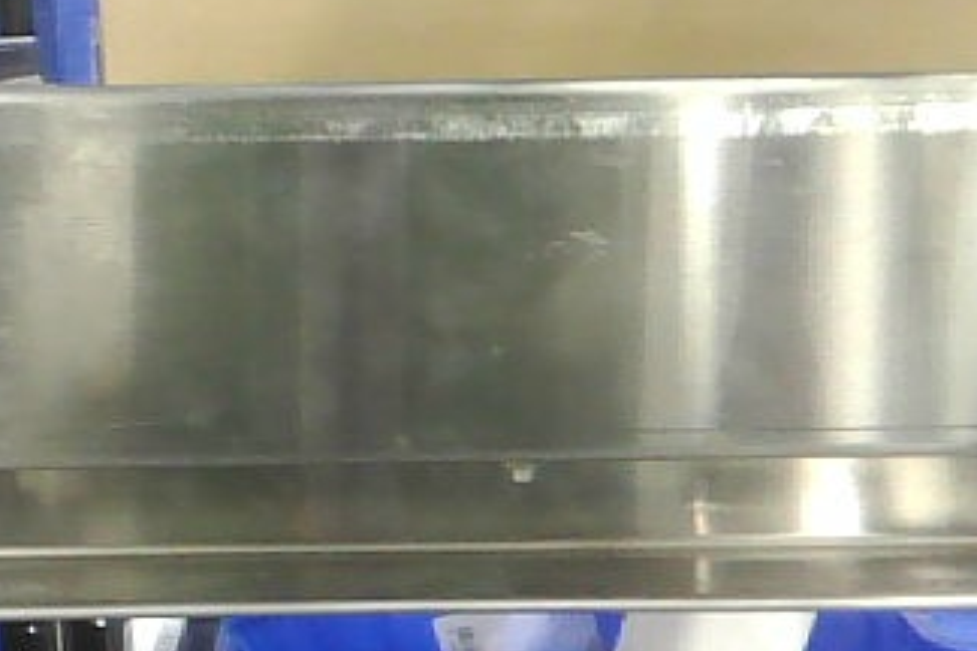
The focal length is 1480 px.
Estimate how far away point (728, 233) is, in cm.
26.3
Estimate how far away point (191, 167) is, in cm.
26.1
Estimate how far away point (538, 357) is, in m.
0.270
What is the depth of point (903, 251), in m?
0.266
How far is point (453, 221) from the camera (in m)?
0.264
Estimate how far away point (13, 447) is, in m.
0.274
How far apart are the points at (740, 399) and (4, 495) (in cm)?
14.9
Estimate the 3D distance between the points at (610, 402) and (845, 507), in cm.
6.9
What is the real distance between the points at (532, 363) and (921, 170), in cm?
7.6
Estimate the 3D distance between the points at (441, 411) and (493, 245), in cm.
3.2
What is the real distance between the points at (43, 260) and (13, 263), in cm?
0.5
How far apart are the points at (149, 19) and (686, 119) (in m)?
0.147
